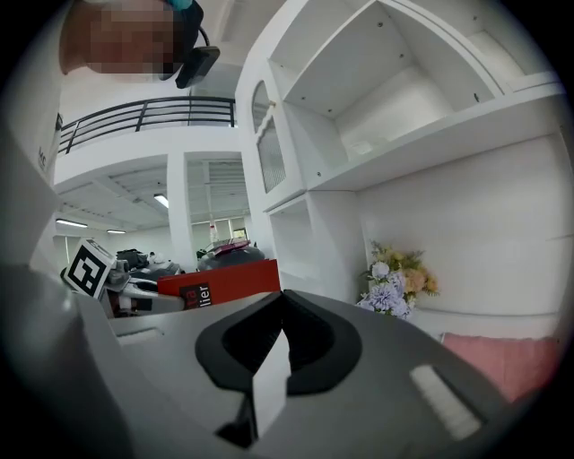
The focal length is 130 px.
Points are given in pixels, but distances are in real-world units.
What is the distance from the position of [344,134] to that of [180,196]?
1623 millimetres

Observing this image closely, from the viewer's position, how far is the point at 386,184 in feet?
1.193

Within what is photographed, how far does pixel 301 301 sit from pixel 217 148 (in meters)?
1.935

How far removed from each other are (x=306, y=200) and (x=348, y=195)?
0.173m

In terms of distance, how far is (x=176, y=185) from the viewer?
4.084 ft

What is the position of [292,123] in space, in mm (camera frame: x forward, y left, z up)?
(345, -19, 307)

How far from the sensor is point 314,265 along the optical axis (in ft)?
1.640

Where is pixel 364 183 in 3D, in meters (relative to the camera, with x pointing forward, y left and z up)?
(0.350, -0.226, 0.125)

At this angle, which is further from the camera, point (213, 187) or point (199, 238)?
point (199, 238)

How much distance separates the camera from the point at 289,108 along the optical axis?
0.347 meters

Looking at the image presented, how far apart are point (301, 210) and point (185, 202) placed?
4.533ft

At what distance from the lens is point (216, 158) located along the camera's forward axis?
160.3 cm

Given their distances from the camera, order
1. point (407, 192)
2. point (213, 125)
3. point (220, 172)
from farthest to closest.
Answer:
point (220, 172) → point (213, 125) → point (407, 192)

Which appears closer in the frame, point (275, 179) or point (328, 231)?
point (328, 231)

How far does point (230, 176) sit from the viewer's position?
7.918ft

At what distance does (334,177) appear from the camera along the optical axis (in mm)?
269

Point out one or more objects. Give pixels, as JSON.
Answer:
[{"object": "pink cushion", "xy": [502, 359]}]

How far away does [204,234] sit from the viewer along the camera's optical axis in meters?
3.956
